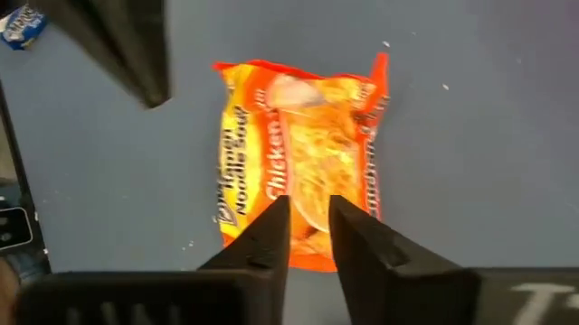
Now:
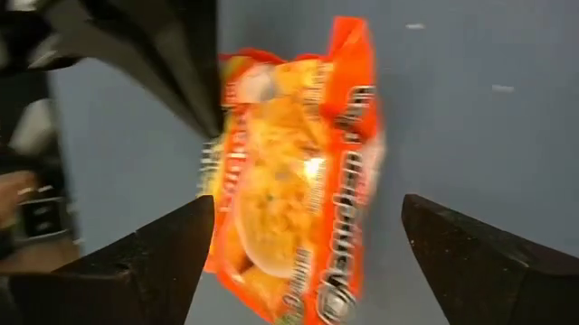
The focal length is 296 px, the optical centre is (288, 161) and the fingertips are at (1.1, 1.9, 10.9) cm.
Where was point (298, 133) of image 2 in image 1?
[336, 131]
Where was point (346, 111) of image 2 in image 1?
[369, 113]
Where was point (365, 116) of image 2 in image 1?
[378, 115]
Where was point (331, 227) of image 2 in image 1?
[365, 193]
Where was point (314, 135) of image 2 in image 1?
[347, 132]
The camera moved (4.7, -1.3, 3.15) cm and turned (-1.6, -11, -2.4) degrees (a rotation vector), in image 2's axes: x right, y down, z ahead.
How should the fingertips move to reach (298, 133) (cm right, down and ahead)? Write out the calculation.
In image 1: (336, 131)
Lens distortion: small
Without the rotation = (336, 131) rotated by (1.6, 11, 2.4) degrees = (399, 124)
Shift in x = 399 − 298 = 101 px
Pixels from centre = 399 − 288 = 111 px
Depth = (focal length × move right − pixels from centre × move ahead) / shift = (296 × 4.7 − 111 × 3.15) / 101 = (1391.2 − 349.65) / 101 = 1041.55 / 101 = 10.3 cm
Right of the camera = (x − centre x) × depth / focal length = (298 − 288) × 10.3 / 296 = 0.3 cm
Down from the camera = (y − centre y) × depth / focal length = (133 − 161) × 10.3 / 296 = -1.0 cm
Offset = (right, down, depth) − fingertips = (0.3, -1.0, 10.3) − (1.1, 1.9, 10.9) = (-0.8, -2.9, -0.6) cm
Between the fingers? no
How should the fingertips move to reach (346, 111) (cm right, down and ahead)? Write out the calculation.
In image 1: (369, 113)
Lens distortion: small
Without the rotation = (369, 113) rotated by (1.6, 11, 2.4) degrees = (437, 105)
Shift in x = 437 − 346 = 91 px
Pixels from centre = 437 − 288 = 149 px
Depth = (focal length × move right − pixels from centre × move ahead) / shift = (296 × 4.7 − 149 × 3.15) / 91 = (1391.2 − 469.35) / 91 = 921.85 / 91 = 10.1 cm
Right of the camera = (x − centre x) × depth / focal length = (346 − 288) × 10.1 / 296 = 2.0 cm
Down from the camera = (y − centre y) × depth / focal length = (111 − 161) × 10.1 / 296 = -1.7 cm
Offset = (right, down, depth) − fingertips = (2.0, -1.7, 10.1) − (1.1, 1.9, 10.9) = (0.9, -3.6, -0.8) cm
Between the fingers? no
